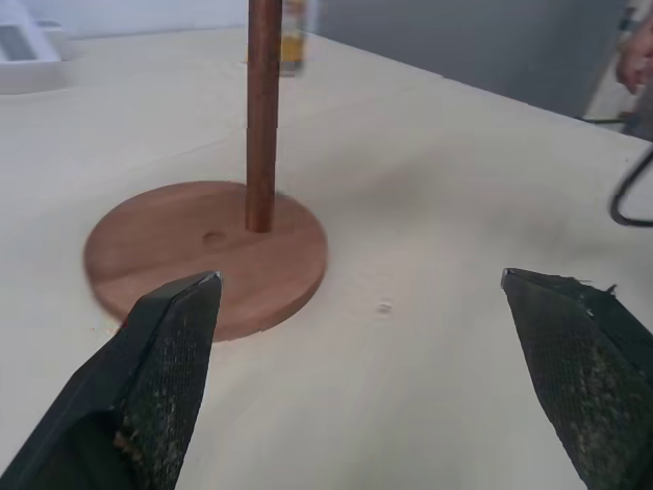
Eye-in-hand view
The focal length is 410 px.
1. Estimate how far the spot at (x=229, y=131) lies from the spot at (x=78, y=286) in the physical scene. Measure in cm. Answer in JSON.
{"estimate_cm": 22}
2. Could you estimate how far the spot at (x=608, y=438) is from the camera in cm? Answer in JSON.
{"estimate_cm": 6}
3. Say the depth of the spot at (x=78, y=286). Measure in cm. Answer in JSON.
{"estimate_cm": 22}
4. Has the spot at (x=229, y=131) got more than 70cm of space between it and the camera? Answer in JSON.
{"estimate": false}
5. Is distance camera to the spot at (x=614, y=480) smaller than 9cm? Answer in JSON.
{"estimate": true}
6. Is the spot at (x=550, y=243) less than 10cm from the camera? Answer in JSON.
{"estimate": false}
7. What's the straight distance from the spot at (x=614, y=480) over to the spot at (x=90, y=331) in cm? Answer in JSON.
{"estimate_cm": 21}
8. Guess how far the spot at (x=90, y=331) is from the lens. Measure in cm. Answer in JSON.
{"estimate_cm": 20}
